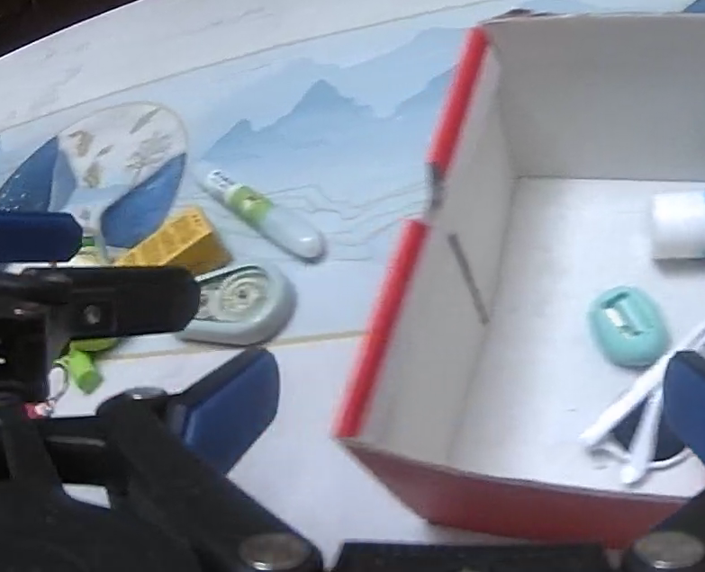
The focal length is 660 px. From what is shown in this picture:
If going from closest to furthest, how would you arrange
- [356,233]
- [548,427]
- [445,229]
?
1. [445,229]
2. [548,427]
3. [356,233]

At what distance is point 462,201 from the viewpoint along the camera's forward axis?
0.918 ft

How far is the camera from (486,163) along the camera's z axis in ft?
1.033

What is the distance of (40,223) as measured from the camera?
231 mm

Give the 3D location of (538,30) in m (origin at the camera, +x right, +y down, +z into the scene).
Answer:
(0.085, -0.120, 0.289)

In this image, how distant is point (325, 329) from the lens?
367mm

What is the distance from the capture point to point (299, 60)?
0.527 meters

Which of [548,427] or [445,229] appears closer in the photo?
[445,229]

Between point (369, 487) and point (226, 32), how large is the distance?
45.9cm

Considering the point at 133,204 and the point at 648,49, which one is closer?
the point at 648,49

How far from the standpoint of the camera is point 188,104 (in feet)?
1.789

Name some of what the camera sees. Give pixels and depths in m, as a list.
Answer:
- small teal oval case (629, 326): 0.283 m
- red cardboard box (391, 299): 0.229 m
- pale table (355, 21): 0.536 m

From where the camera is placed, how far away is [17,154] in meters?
0.615

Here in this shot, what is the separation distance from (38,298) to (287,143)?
336 mm

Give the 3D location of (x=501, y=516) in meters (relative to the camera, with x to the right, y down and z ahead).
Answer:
(0.051, 0.086, 0.232)

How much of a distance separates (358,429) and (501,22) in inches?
7.87

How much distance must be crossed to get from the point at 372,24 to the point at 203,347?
0.993 feet

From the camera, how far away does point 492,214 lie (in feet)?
1.083
